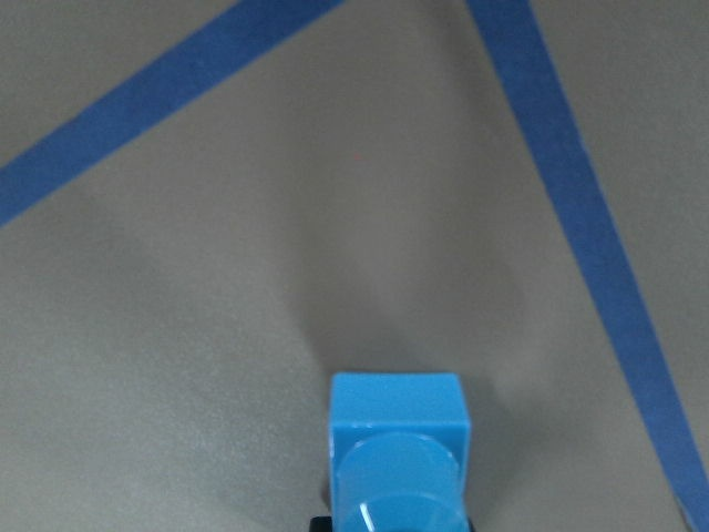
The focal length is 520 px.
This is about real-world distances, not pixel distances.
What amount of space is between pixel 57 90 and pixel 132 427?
3.66 inches

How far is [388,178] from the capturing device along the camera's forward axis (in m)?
0.115

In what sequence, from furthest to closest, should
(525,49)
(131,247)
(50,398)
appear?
(50,398) → (131,247) → (525,49)

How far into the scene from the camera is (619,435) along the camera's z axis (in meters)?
0.141

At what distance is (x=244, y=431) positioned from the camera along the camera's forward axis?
148 mm

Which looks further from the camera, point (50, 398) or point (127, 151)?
point (50, 398)

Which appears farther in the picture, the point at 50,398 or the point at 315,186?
the point at 50,398

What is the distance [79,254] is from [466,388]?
0.104m

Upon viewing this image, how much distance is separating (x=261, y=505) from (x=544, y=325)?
0.102 m

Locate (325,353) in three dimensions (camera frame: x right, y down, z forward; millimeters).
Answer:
(-8, 22, 135)

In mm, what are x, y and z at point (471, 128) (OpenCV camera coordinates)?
(25, -30, 109)

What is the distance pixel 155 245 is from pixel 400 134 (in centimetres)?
6.4

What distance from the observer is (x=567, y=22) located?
9.9 cm

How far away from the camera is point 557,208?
0.115m

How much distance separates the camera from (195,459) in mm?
154

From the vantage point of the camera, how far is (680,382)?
133 millimetres

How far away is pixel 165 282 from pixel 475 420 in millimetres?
90

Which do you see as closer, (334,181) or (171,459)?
(334,181)

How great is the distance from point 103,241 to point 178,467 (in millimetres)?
74

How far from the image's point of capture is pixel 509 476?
0.150m

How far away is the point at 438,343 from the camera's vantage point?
0.132 metres

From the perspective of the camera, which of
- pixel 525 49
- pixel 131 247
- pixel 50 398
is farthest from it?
pixel 50 398

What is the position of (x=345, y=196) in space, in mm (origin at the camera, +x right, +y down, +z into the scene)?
(-2, -16, 117)
